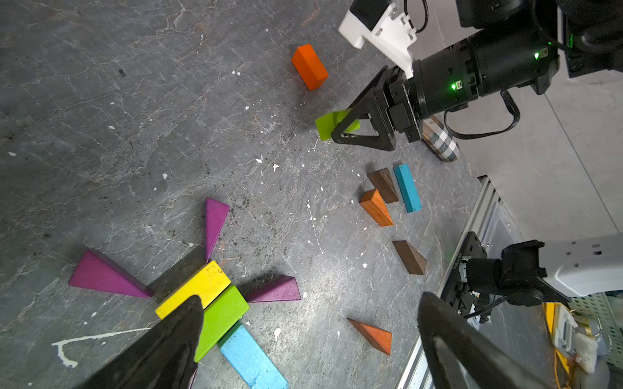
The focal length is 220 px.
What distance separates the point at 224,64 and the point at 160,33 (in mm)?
79

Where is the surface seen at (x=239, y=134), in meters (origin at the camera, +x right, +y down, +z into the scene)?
(-0.096, -0.067, 0.296)

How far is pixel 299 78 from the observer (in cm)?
37.4

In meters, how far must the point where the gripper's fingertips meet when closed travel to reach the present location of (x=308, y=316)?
0.22

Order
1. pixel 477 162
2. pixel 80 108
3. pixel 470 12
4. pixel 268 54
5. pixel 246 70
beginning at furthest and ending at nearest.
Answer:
pixel 477 162 > pixel 268 54 > pixel 246 70 > pixel 80 108 > pixel 470 12

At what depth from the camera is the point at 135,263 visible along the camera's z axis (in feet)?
0.70

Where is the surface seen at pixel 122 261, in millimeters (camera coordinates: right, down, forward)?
(-180, 68, 208)

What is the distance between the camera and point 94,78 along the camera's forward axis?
0.23 m

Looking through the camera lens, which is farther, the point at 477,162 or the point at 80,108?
the point at 477,162

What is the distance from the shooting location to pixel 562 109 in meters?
0.47

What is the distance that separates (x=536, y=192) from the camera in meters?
0.57

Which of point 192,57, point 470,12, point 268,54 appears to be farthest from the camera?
point 268,54

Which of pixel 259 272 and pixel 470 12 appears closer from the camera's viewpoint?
pixel 470 12

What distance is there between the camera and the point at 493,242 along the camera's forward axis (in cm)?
55.8

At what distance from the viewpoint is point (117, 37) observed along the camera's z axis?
0.827 feet

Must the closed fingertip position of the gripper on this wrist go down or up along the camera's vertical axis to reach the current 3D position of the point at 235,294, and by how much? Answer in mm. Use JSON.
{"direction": "down", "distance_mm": 53}

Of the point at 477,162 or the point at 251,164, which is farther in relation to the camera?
the point at 477,162

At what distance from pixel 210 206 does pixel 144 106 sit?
5.36 inches

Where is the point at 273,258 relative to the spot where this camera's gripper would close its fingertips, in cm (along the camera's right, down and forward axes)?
(-4.7, 3.6, 18.2)

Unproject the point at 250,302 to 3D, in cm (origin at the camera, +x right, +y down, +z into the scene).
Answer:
(-6.3, 11.4, 22.8)

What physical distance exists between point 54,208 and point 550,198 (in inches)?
36.48

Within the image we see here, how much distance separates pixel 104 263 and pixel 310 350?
0.24 m

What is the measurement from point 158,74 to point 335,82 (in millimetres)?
283

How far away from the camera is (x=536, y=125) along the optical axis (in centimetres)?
50.6

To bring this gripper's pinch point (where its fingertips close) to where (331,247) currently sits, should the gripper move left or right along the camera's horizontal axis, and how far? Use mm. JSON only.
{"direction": "right", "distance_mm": 31}

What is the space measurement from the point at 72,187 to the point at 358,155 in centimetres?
36.9

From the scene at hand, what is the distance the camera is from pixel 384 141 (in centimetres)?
24.4
